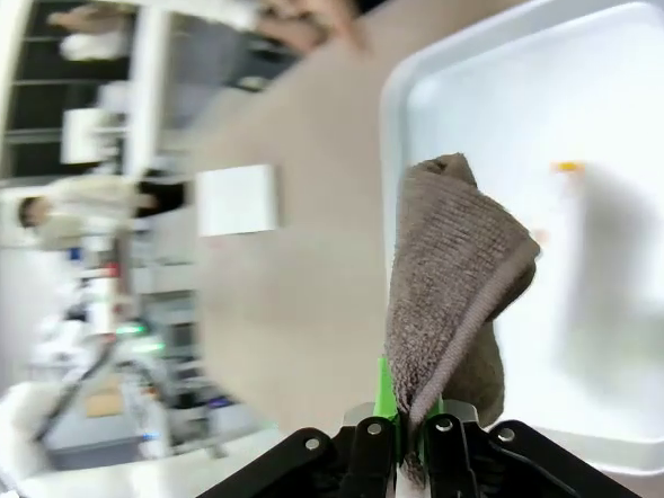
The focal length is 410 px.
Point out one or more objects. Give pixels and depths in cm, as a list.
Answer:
- cloth (452, 284): 11.5 cm
- tray (604, 80): 23.4 cm

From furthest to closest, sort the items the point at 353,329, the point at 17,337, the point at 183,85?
the point at 17,337, the point at 183,85, the point at 353,329

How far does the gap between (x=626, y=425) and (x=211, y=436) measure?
7.985ft

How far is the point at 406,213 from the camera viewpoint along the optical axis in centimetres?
12.9

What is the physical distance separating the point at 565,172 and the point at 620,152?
0.048 meters

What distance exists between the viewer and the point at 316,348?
0.557 m

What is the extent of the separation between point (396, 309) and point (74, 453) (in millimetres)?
6021

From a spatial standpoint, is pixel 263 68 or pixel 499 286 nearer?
pixel 499 286

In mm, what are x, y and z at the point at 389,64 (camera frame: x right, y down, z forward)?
(63, -202, 418)

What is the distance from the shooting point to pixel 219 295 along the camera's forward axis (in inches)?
33.84

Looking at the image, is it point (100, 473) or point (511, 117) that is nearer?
point (511, 117)

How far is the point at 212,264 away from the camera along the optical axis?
2.909ft

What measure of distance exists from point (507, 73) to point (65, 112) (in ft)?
22.157

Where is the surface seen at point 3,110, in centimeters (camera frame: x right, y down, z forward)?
(-479.5, -208.4, 440.5)

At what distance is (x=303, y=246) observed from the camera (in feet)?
1.884

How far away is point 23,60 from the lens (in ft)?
15.107

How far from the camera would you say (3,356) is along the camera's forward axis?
13.457 feet

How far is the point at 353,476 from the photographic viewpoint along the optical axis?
8.5 centimetres
